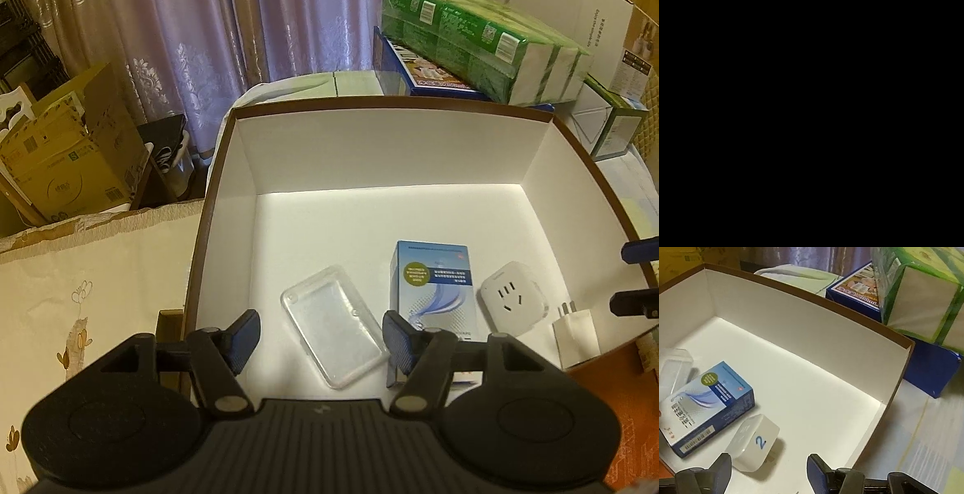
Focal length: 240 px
How far apart are the surface at column 769, row 287 and the surface at column 784, row 302 in real space, point to point, in centimeters? No need to be exact. Spell it out.
Answer: three centimetres
I need to know which of the surface at column 729, row 336 and the surface at column 810, row 445 is farther from the camera.
Answer: the surface at column 729, row 336
In terms of distance to the camera, which is greater: the surface at column 769, row 287 or the surface at column 914, row 260?
Answer: the surface at column 769, row 287
